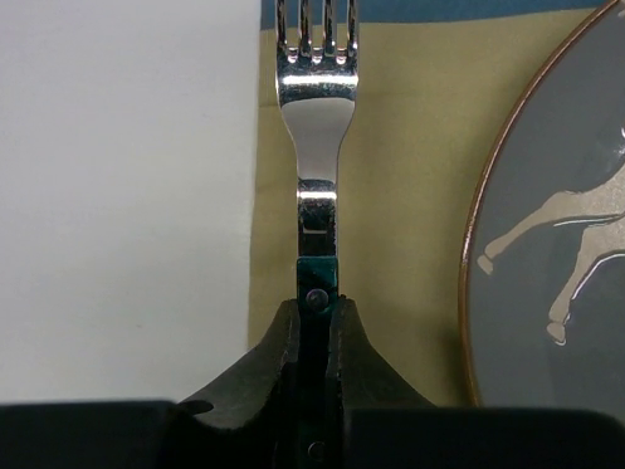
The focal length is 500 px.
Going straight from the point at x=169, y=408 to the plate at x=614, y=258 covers 5.9 in.
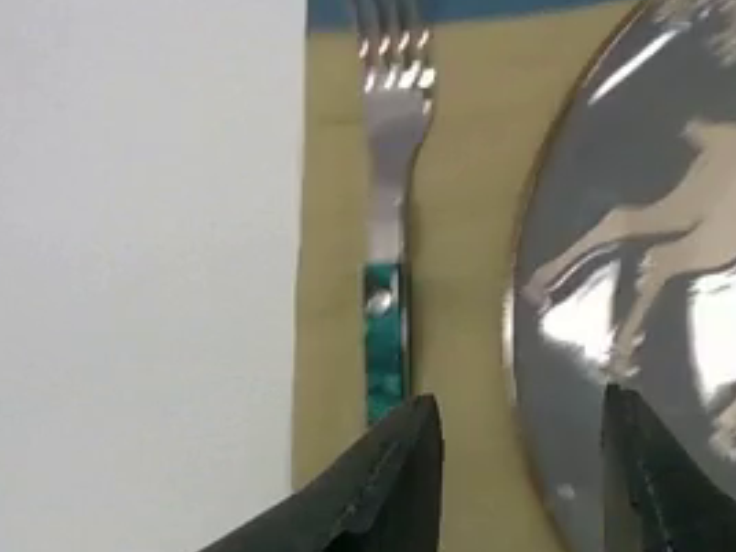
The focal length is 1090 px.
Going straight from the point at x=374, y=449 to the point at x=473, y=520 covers 7.3 in.
